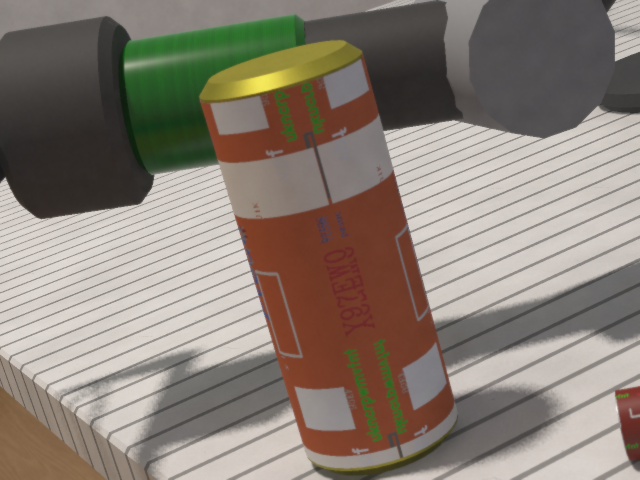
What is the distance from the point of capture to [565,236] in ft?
2.043

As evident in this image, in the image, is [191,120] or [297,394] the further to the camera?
[191,120]

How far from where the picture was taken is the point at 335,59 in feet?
1.356

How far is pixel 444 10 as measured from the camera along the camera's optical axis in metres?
0.489

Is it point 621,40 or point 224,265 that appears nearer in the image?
point 224,265

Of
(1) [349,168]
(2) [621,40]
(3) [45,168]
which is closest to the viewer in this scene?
(1) [349,168]

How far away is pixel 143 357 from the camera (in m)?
0.621

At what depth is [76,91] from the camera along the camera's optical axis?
18.86 inches

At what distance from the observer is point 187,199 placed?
91.1 cm

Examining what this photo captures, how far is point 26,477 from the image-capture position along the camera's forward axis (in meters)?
2.509

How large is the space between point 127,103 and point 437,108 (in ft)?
0.363

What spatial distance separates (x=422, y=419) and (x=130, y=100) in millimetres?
154

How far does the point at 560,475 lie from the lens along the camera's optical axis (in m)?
0.409

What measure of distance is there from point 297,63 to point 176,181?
0.572 meters

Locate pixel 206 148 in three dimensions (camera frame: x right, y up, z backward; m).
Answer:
(-0.041, 0.033, -0.495)

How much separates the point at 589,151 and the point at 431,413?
1.135ft

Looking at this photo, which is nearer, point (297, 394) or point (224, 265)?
point (297, 394)

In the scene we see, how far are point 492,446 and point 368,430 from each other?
4.1cm

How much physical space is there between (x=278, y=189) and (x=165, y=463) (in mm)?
135

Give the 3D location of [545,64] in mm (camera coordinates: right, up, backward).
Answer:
(78, 61, -474)

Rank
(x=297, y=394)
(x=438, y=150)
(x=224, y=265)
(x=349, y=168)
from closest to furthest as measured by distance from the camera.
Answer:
(x=349, y=168) < (x=297, y=394) < (x=224, y=265) < (x=438, y=150)

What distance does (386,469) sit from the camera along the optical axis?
0.442 metres

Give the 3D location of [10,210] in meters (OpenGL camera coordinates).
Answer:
(-0.235, 0.022, -1.041)
